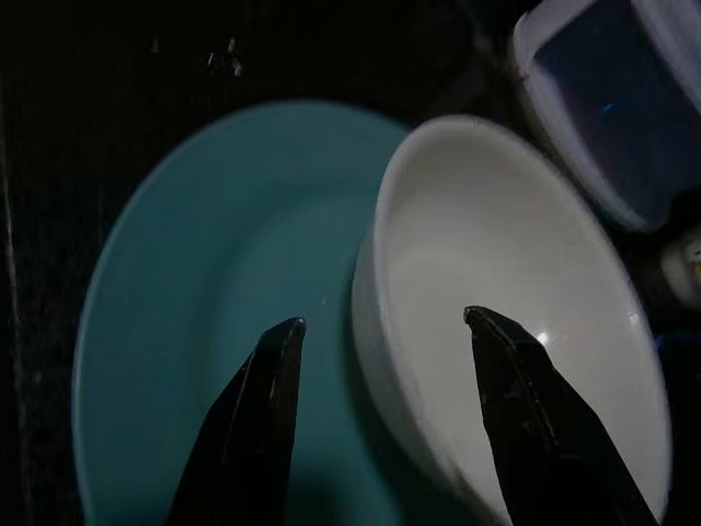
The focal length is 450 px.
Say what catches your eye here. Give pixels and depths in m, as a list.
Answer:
- white bowl (570, 318): 0.217 m
- teal plate (209, 285): 0.152 m

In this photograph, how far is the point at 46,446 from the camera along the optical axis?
114 millimetres

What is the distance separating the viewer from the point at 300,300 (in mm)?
179

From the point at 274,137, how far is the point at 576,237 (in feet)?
0.487

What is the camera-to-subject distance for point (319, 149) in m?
0.197

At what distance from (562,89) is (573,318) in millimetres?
232

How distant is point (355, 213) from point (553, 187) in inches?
3.63

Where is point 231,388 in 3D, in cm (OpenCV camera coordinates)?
(-2.2, 2.5, 8.4)

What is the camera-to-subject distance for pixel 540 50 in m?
0.367

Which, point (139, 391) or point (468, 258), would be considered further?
point (468, 258)

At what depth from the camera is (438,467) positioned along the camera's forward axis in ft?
0.428

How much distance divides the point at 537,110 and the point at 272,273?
304 mm

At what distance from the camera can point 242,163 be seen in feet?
0.555

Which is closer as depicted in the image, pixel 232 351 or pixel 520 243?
pixel 232 351

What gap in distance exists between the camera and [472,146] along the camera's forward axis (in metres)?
0.183

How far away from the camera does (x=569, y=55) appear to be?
35.6 cm

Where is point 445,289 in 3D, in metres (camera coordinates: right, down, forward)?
(0.044, 0.015, 0.206)

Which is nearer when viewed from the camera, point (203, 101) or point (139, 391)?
point (139, 391)
